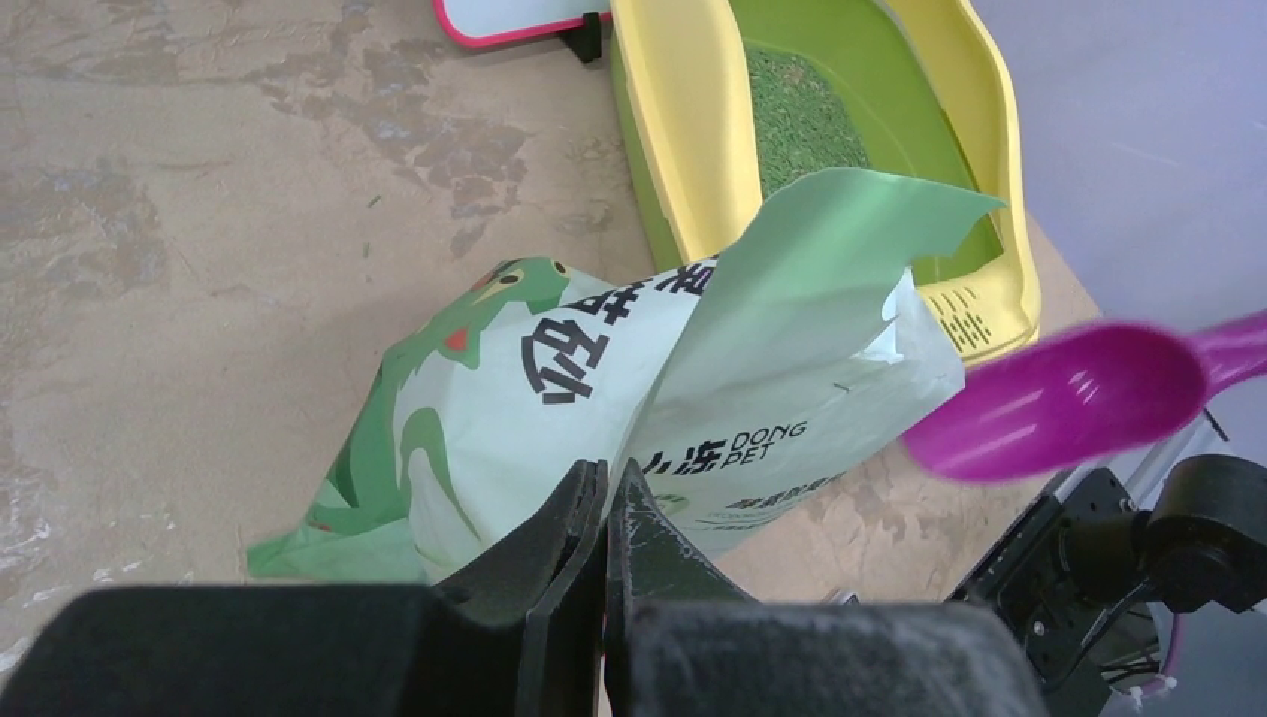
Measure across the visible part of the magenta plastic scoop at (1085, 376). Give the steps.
Real span: about 5.5 cm
Endpoints: (1072, 331), (1108, 453)
Apparent span = sqrt((1108 - 1072)^2 + (453 - 331)^2) = 127 px
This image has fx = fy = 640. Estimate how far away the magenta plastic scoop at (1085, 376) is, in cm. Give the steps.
Depth = focal length * real span / apparent span = 640 * 5.5 / 127 = 27.7 cm
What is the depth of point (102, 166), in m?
0.34
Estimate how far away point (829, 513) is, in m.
0.44
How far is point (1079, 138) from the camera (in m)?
0.62
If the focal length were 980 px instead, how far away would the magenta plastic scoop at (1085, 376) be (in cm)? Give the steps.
Depth = focal length * real span / apparent span = 980 * 5.5 / 127 = 42.4 cm
